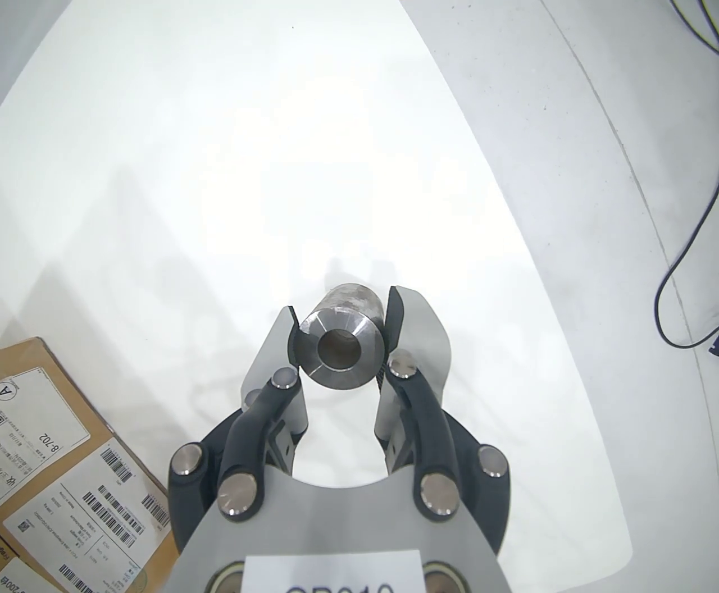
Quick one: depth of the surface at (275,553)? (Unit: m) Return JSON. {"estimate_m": 0.051}
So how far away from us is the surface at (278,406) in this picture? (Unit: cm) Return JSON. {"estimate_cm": 7.9}
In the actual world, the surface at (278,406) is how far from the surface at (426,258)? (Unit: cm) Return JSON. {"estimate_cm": 11.5}
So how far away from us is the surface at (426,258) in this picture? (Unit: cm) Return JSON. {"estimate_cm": 15.8}
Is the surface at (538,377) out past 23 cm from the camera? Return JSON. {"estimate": false}
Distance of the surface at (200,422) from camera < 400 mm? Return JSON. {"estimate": true}
